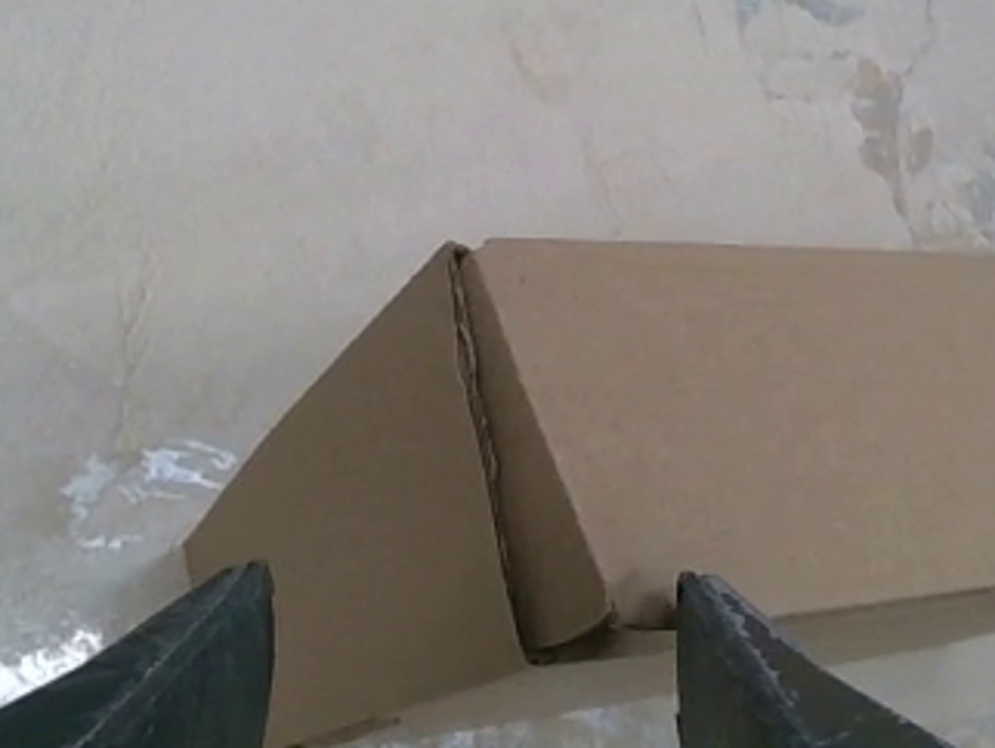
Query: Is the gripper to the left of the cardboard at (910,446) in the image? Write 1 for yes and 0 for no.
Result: 1
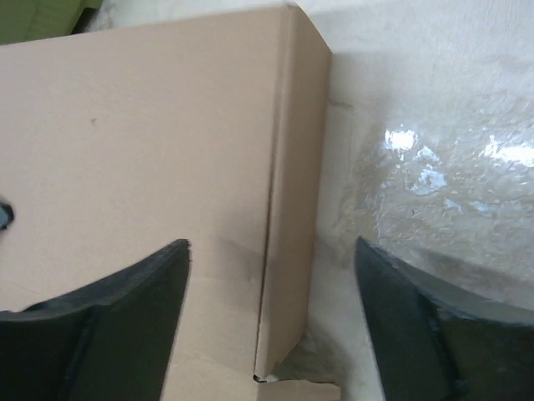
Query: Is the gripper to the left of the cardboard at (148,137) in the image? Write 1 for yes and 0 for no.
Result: 0
